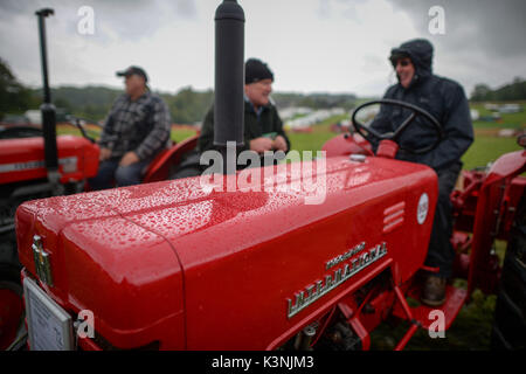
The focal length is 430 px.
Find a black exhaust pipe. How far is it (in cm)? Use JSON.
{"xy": [47, 104], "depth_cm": 225.4}
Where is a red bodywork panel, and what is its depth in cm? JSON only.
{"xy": [223, 251], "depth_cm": 108.7}
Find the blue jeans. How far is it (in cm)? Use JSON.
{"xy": [117, 174], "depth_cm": 296.0}
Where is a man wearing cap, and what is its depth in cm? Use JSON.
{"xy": [422, 134], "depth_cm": 236.4}
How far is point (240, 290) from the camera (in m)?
1.121
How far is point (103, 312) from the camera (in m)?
1.011
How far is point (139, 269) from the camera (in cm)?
98.7
